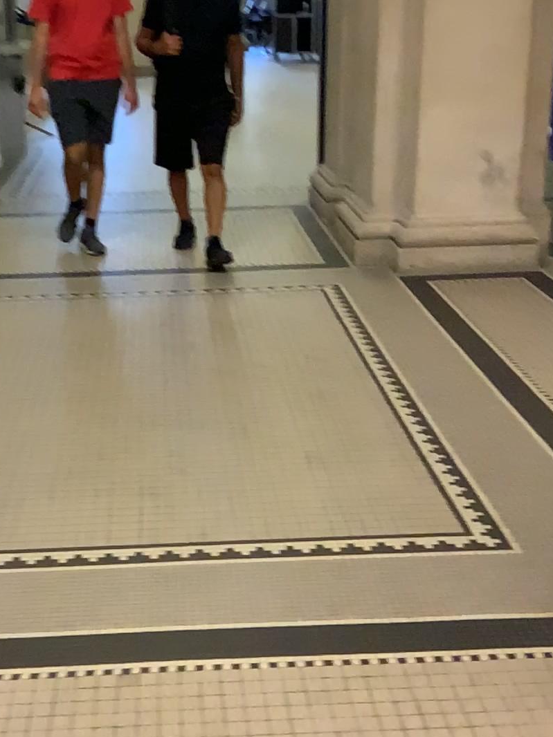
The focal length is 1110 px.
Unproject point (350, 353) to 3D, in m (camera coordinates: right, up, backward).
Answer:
(0.29, 0.06, -4.44)

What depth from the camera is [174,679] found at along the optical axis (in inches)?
94.1

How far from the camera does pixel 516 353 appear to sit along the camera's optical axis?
4442 mm

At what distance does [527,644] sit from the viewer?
2.55 metres

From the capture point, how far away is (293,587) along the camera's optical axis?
276 centimetres

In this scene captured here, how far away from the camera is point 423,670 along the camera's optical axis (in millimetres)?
2447

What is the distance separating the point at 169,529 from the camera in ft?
9.99

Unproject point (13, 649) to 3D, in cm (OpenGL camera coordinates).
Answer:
(-59, -64, -248)

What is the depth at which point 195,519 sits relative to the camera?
3104 mm

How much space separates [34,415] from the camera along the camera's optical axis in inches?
150

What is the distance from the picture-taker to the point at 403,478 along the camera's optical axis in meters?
3.37

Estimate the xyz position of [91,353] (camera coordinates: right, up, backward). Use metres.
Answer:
(-0.75, 0.06, -4.43)
